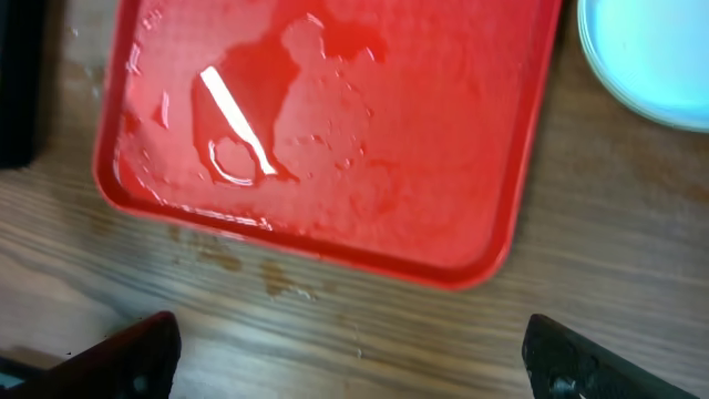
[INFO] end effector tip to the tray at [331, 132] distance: 25 cm
